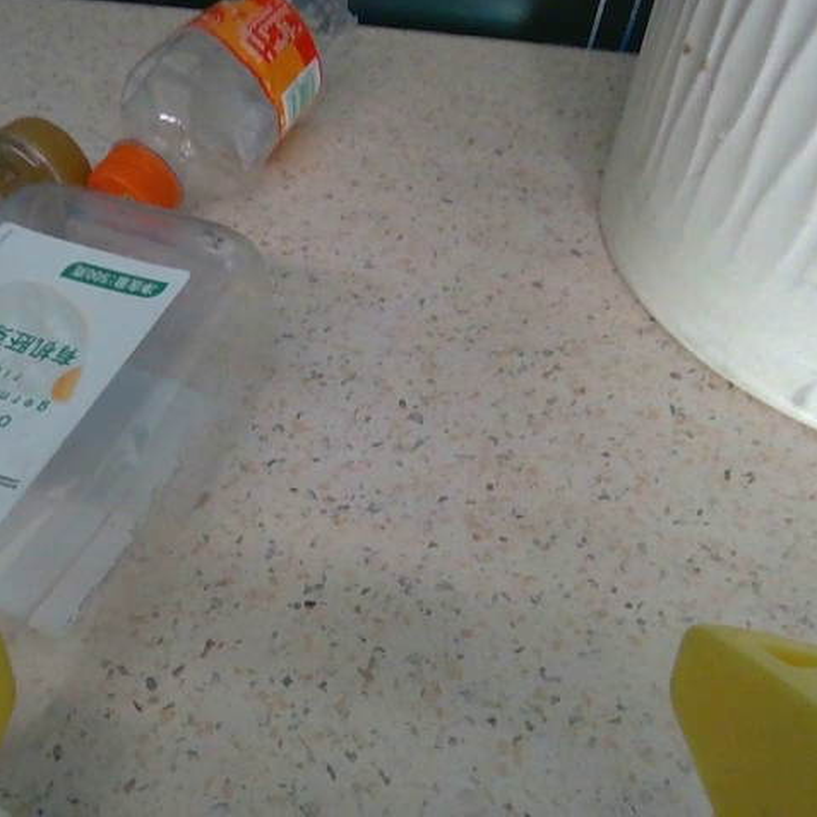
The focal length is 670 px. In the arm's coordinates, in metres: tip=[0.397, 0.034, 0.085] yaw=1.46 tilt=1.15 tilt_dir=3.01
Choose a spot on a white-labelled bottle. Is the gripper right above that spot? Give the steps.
White-labelled bottle: pixel (36, 406)
Going straight down, the gripper lands at: (331, 777)
Error right in the picture ≈ -0.065 m
Error up in the picture ≈ 0.064 m
Picture right, in the arm's axes = (cos(yaw), sin(yaw)) = (cos(1.46), sin(1.46)) = (0.111, 0.994)
Picture up, in the arm's axes = (-sin(yaw), cos(yaw)) = (-0.994, 0.111)
Move = error right * picture right + error up * picture up = -0.065 * (0.111, 0.994) + 0.064 * (-0.994, 0.111) = (-0.071, -0.058) m
Target = tip + move = (0.397, 0.034) + (-0.071, -0.058) = (0.326, -0.024) m
Length of the move = sqrt((-0.071)^2 + (-0.058)^2) = 0.092 m
Lined up (within 0.02 m)? 0.092 >= 0.02, so no
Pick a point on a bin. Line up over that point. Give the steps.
Bin: pixel (757, 184)
Going straight down, the gripper lands at: (331, 777)
Error right in the picture ≈ 0.115 m
Error up in the picture ≈ 0.127 m
Picture right, in the arm's axes = (cos(yaw), sin(yaw)) = (cos(1.46), sin(1.46)) = (0.111, 0.994)
Picture up, in the arm's axes = (-sin(yaw), cos(yaw)) = (-0.994, 0.111)
Move = error right * picture right + error up * picture up = 0.115 * (0.111, 0.994) + 0.127 * (-0.994, 0.111) = (-0.113, 0.128) m
Target = tip + move = (0.397, 0.034) + (-0.113, 0.128) = (0.284, 0.162) m
Length of the move = sqrt((-0.113)^2 + 0.128^2) = 0.171 m
Lined up to begin with (within 0.02 m)? 0.171 >= 0.02, so no
